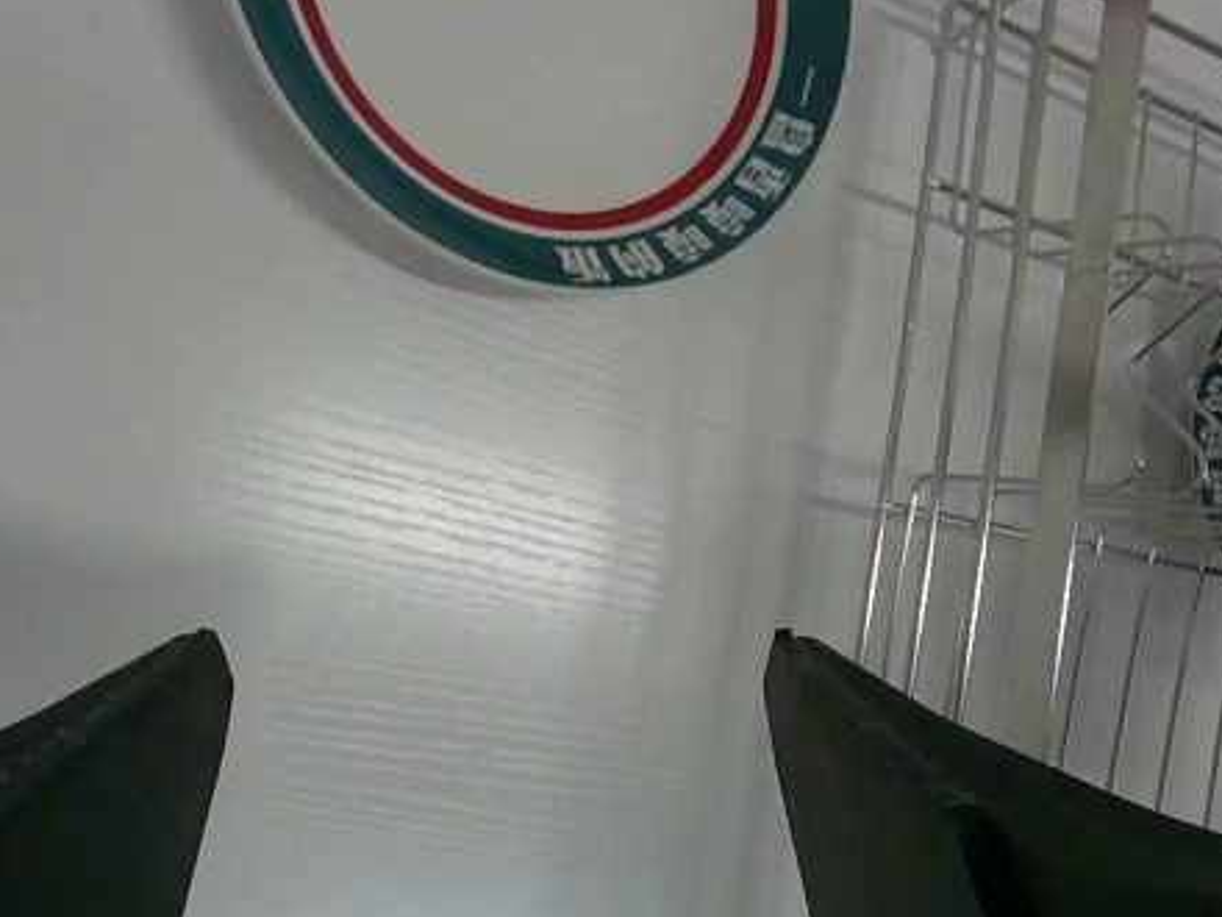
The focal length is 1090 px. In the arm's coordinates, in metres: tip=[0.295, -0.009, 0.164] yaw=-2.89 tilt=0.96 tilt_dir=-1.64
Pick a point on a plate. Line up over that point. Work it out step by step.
Plate: pixel (570, 62)
Going straight down, the gripper lands at: (268, 604)
Error right in the picture: about 0.085 m
Error up in the picture: about 0.158 m
Picture right, in the arm's axes = (cos(yaw), sin(yaw)) = (cos(-2.89), sin(-2.89)) = (-0.969, -0.249)
Picture up, in the arm's axes = (-sin(yaw), cos(yaw)) = (0.249, -0.969)
Move = error right * picture right + error up * picture up = 0.085 * (-0.969, -0.249) + 0.158 * (0.249, -0.969) = (-0.043, -0.174) m
New position = tip + move = (0.295, -0.009) + (-0.043, -0.174) = (0.252, -0.183) m
Length of the move = sqrt((-0.043)^2 + (-0.174)^2) = 0.179 m
Lined up to begin with (within 0.02 m)? 0.179 >= 0.02, so no
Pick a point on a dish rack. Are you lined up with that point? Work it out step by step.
Dish rack: pixel (1059, 604)
Going straight down, the gripper lands at: (268, 604)
Error right in the picture: about 0.173 m
Error up in the picture: about 0.000 m
Picture right, in the arm's axes = (cos(yaw), sin(yaw)) = (cos(-2.89), sin(-2.89)) = (-0.969, -0.249)
Picture up, in the arm's axes = (-sin(yaw), cos(yaw)) = (0.249, -0.969)
Move = error right * picture right + error up * picture up = 0.173 * (-0.969, -0.249) + 0.000 * (0.249, -0.969) = (-0.168, -0.043) m
New position = tip + move = (0.295, -0.009) + (-0.168, -0.043) = (0.127, -0.052) m
Length of the move = sqrt((-0.168)^2 + (-0.043)^2) = 0.173 m
Lined up (within 0.02 m)? 0.173 >= 0.02, so no
